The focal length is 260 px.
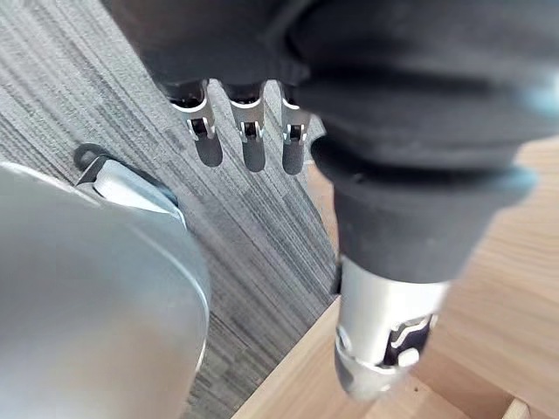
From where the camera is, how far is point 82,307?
105 millimetres

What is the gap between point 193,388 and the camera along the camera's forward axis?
0.62 m

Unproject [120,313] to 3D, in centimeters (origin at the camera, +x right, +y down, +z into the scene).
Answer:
(-7.5, 4.3, 11.9)

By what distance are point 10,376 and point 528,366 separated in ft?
1.79

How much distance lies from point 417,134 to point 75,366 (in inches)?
4.91

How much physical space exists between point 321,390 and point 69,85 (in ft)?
2.88

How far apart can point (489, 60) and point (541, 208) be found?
1.055ft

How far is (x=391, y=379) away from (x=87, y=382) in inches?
4.11

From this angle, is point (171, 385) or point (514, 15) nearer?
point (514, 15)

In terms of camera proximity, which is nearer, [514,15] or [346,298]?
[514,15]

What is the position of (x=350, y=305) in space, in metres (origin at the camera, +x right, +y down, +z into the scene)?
(0.016, 0.023, 0.068)

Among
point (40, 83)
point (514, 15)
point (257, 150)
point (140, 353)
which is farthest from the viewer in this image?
point (40, 83)

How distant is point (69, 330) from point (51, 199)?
6.8 cm

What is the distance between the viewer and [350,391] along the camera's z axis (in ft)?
0.30

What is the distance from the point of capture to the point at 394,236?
51mm

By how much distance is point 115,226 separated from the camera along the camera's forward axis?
15.5 cm

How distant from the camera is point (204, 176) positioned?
1.844ft

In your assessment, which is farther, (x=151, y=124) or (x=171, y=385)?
(x=151, y=124)

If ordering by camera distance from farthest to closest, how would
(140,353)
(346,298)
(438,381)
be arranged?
(438,381) → (140,353) → (346,298)

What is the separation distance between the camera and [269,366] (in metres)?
0.71

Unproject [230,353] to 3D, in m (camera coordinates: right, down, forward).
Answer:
(-0.142, 0.335, 0.652)

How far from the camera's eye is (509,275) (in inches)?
12.95

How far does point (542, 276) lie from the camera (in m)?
0.29
